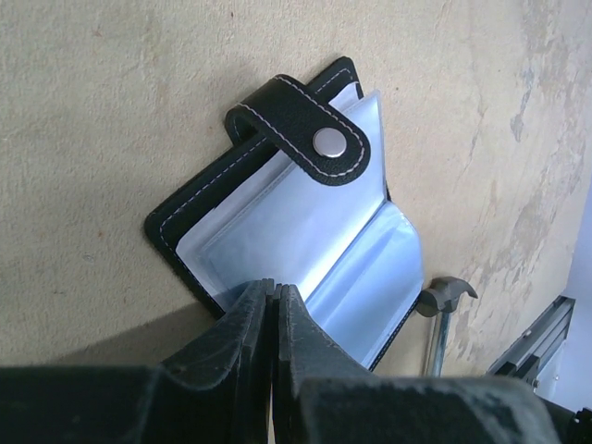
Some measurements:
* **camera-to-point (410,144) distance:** 21.1cm
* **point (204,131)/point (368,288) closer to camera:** point (204,131)
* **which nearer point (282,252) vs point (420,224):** point (282,252)
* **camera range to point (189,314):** 13.6cm
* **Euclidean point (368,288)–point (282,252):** 5.9cm
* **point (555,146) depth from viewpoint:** 41.0cm
